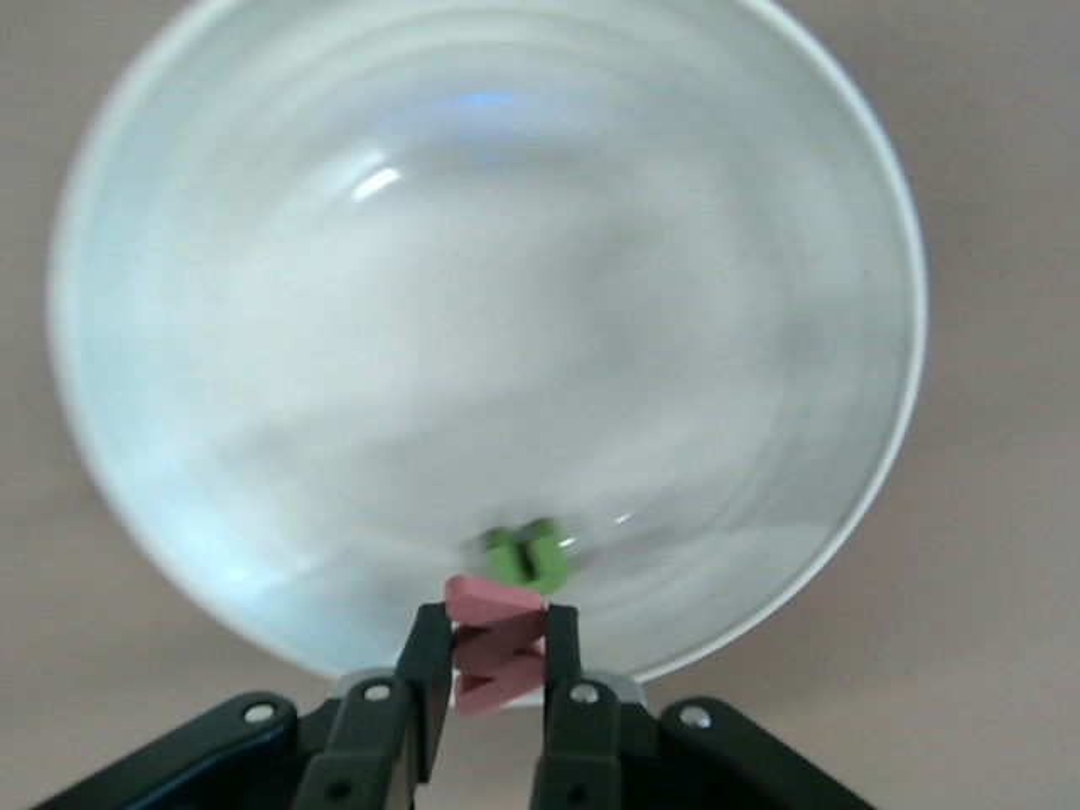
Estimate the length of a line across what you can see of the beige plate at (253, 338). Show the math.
Real span ≈ 19.6 cm
Edges: (51, 340), (923, 340)
Span in pixels = 923 - 51 = 872 px
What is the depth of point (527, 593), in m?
0.157
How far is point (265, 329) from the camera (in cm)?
16.5
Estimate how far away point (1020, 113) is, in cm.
15.2
